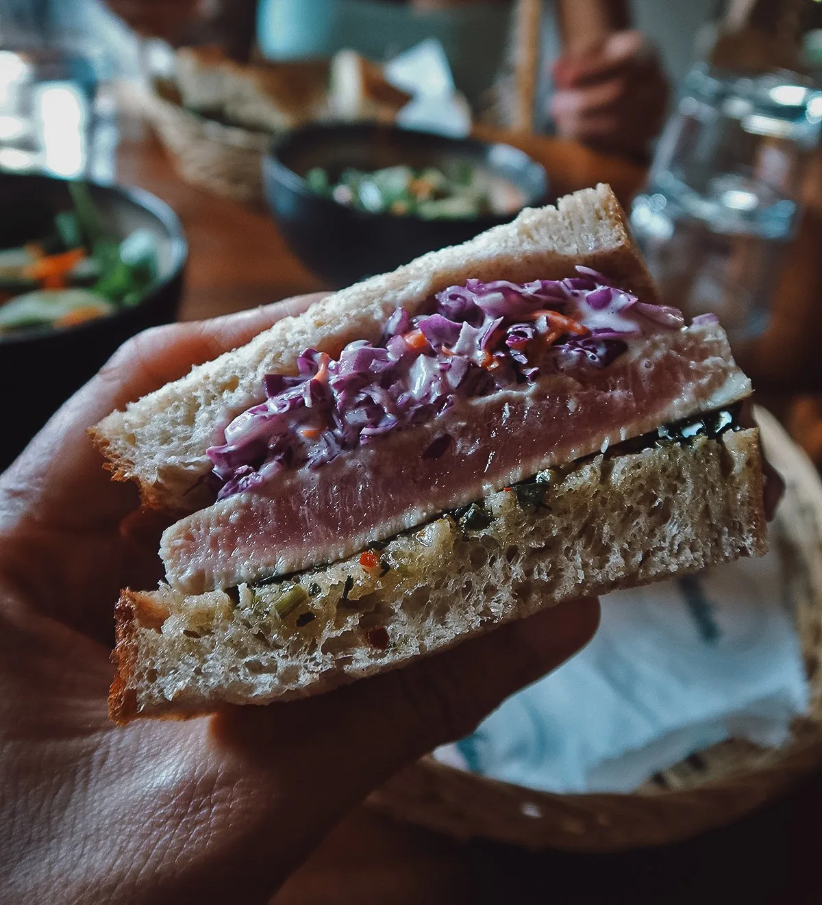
approx. length of the sandwich at (428, 466): 113 mm
length (the bottom slice of bread at (444, 578)): 110 mm
the tuna slice at (450, 463) actual length: 103 mm
